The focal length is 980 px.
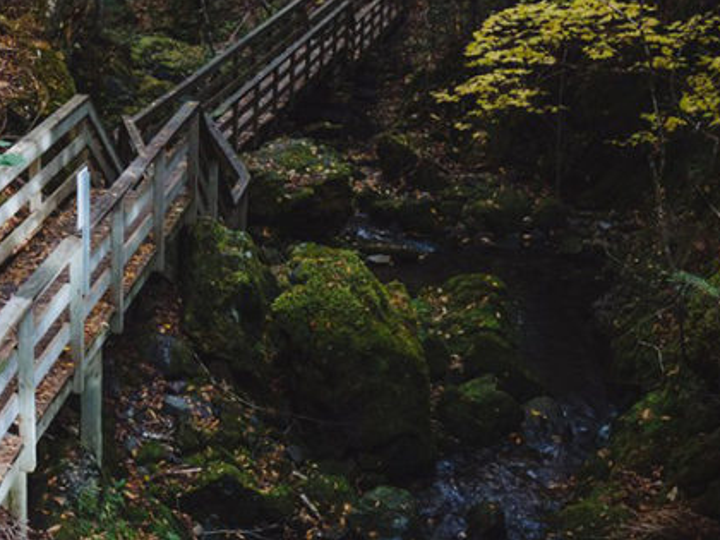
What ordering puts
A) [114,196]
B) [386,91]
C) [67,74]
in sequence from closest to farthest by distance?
[114,196] → [67,74] → [386,91]

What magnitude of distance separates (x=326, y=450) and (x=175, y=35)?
16.0 meters

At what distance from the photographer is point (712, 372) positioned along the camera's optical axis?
11.1 metres

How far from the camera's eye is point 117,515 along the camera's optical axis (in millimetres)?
8147

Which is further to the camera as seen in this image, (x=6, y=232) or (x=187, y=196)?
(x=187, y=196)

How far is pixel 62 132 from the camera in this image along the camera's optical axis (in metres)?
10.3

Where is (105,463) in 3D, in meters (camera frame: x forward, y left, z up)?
(8.68, 2.30, -1.75)

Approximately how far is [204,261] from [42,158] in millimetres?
2141

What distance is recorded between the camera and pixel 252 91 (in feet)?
58.0

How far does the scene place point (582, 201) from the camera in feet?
59.7

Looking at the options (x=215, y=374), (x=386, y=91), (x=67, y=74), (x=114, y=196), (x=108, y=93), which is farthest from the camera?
(x=386, y=91)

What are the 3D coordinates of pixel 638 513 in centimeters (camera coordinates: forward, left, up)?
(1030, -266, -238)

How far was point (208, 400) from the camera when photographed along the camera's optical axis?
10236mm

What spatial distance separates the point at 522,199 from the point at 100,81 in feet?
25.1

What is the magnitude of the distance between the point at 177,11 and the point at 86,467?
18.9m

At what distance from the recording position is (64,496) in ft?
25.7

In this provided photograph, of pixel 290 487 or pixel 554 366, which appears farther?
pixel 554 366

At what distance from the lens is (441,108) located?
20.4 metres

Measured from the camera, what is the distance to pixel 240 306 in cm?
1117

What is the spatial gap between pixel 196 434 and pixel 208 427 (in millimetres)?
220

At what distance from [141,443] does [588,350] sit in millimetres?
7055

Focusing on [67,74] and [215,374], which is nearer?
[215,374]

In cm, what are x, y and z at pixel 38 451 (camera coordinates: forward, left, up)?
(801, 271, -153)
